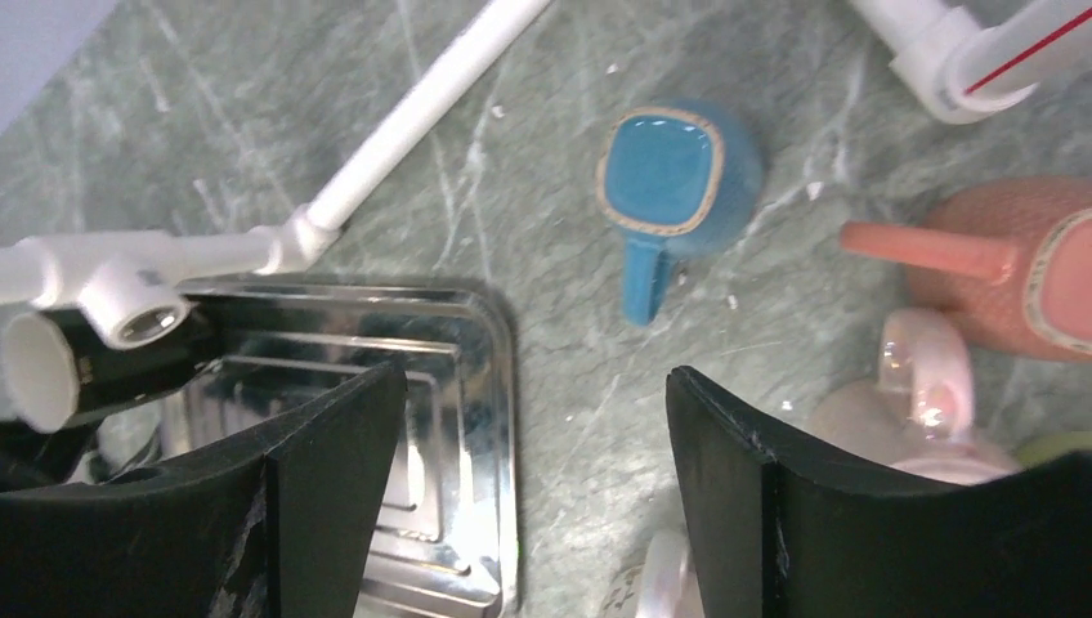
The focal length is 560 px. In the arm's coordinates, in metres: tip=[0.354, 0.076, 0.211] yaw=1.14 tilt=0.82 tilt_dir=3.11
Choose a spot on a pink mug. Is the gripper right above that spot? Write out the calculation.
Pink mug: at (994, 256)
Spot straight below the gripper: (658, 306)
Error right in the image ≈ 0.129 m
Error up in the image ≈ 0.030 m
Image right, in the arm's axes = (cos(yaw), sin(yaw)) = (cos(1.14), sin(1.14)) = (0.418, 0.909)
Image up, in the arm's axes = (-sin(yaw), cos(yaw)) = (-0.909, 0.418)
Move = error right × image right + error up × image up = 0.129 × (0.418, 0.909) + 0.030 × (-0.909, 0.418) = (0.027, 0.130) m
Goal = tip + move = (0.354, 0.076) + (0.027, 0.130) = (0.381, 0.206) m
Distance to move = √(0.027² + 0.130²) = 0.133 m
Lined up (within 0.02 m)? 0.133 ≥ 0.02, so no
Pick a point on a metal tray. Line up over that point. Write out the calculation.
Metal tray: at (308, 334)
Spot straight below the gripper: (658, 306)
Error right in the image ≈ -0.283 m
Error up in the image ≈ -0.042 m
Image right, in the arm's axes = (cos(yaw), sin(yaw)) = (cos(1.14), sin(1.14)) = (0.418, 0.909)
Image up, in the arm's axes = (-sin(yaw), cos(yaw)) = (-0.909, 0.418)
Move = error right × image right + error up × image up = -0.283 × (0.418, 0.909) + (-0.042) × (-0.909, 0.418) = (-0.080, -0.275) m
Goal = tip + move = (0.354, 0.076) + (-0.080, -0.275) = (0.274, -0.199) m
Distance to move = √((-0.080)² + (-0.275)²) = 0.286 m
Lined up before the move (within 0.02 m)? 0.286 ≥ 0.02, so no
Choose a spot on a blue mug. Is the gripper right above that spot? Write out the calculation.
Blue mug: at (680, 164)
Spot straight below the gripper: (658, 306)
Error right in the image ≈ 0.019 m
Error up in the image ≈ 0.065 m
Image right, in the arm's axes = (cos(yaw), sin(yaw)) = (cos(1.14), sin(1.14)) = (0.418, 0.909)
Image up, in the arm's axes = (-sin(yaw), cos(yaw)) = (-0.909, 0.418)
Move = error right × image right + error up × image up = 0.019 × (0.418, 0.909) + 0.065 × (-0.909, 0.418) = (-0.051, 0.044) m
Goal = tip + move = (0.354, 0.076) + (-0.051, 0.044) = (0.303, 0.120) m
Distance to move = √((-0.051)² + 0.044²) = 0.067 m
Lined up (within 0.02 m)? 0.067 ≥ 0.02, so no
